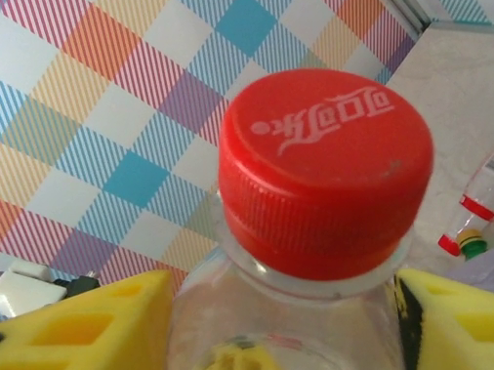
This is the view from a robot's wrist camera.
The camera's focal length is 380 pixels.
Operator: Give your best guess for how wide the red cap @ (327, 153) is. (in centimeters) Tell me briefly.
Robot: Roughly 3.6 cm.
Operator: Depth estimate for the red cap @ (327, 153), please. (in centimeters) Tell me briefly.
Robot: Roughly 6.4 cm.
